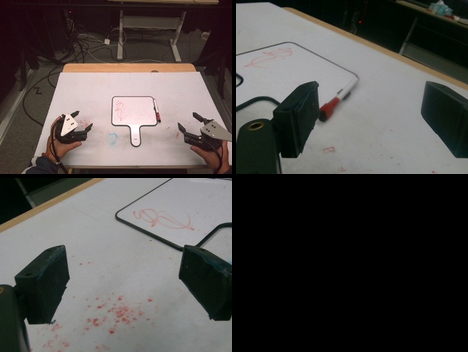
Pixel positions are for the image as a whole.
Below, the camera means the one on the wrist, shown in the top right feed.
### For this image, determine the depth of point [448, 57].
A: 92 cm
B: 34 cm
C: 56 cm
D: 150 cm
D

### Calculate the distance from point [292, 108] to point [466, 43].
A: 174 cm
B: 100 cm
A

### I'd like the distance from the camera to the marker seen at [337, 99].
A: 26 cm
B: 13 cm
A

